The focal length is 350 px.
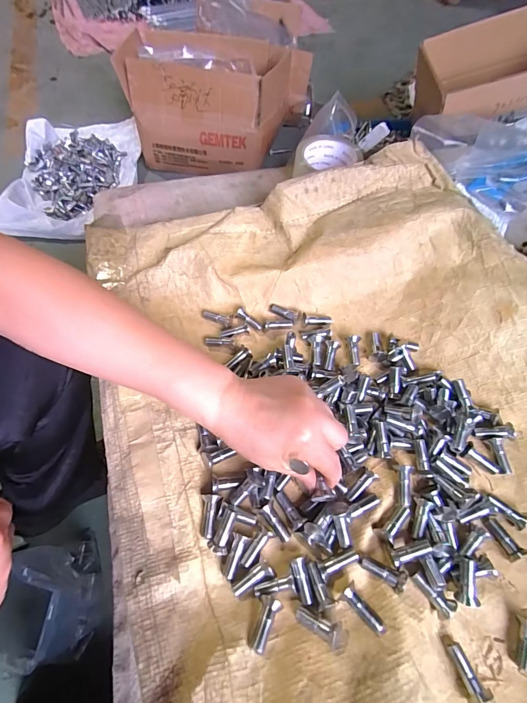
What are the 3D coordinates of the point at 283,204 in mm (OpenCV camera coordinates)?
(27, -195, 462)

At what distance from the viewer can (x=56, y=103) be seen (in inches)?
50.62

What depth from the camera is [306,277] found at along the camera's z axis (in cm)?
43.1

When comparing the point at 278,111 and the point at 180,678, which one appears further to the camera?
the point at 278,111

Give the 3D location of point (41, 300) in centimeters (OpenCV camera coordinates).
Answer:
(-15.1, -3.5, 23.7)

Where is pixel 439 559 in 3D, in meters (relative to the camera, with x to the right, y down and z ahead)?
(0.154, 0.182, 0.305)

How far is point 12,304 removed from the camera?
23.0 cm

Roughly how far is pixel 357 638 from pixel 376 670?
2.2cm

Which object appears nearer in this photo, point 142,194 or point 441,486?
point 441,486

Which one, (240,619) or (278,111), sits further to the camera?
(278,111)

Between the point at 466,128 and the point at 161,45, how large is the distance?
0.88 metres

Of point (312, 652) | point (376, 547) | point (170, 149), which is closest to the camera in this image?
point (312, 652)

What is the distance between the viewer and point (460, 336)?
401 millimetres

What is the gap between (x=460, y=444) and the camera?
34.4 cm

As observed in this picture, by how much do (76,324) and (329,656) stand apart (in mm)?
308

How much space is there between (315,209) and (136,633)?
1.582 feet

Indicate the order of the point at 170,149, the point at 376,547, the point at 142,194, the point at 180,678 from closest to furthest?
the point at 180,678 < the point at 376,547 < the point at 142,194 < the point at 170,149

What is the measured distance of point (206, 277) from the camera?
0.43m

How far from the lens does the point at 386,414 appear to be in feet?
1.20

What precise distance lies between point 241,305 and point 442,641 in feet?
1.23

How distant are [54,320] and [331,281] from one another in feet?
1.01

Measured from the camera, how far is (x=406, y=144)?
505 millimetres

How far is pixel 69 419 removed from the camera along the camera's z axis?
0.39 metres
